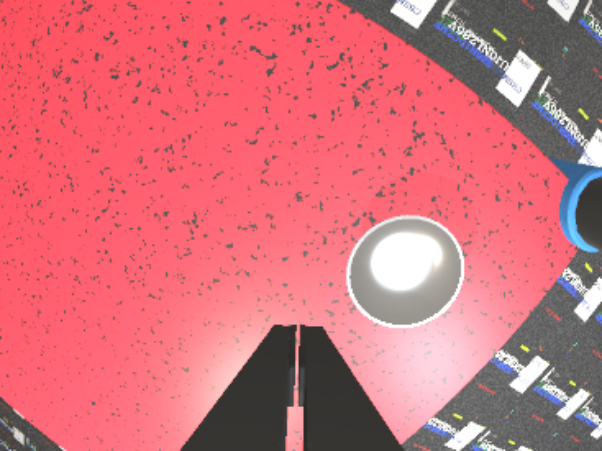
is it lined up with the surface at (333, 163) within 2 centimetres or not No
is it lined up with the bowl at pixel (405, 271) within 5 centimetres or not No
Where does the surface at (141, 359) sit relative to the end effector, in its frame, along all three axes (cm)? Say it as you would aloud. Left: twenty centimetres; down: twenty-two centimetres; forward: twenty-six centimetres
The surface at (127, 209) — left of the gripper or not? Yes
How much further along its pointing direction must the tool tip go to reach the level of the bowl at pixel (405, 271) (cm)? Say it as you would aloud. Twenty-three centimetres
What is the projected distance from the fingertips to the surface at (333, 163) along the approach direction (cm)? Say it as you would aloud. Twenty-five centimetres
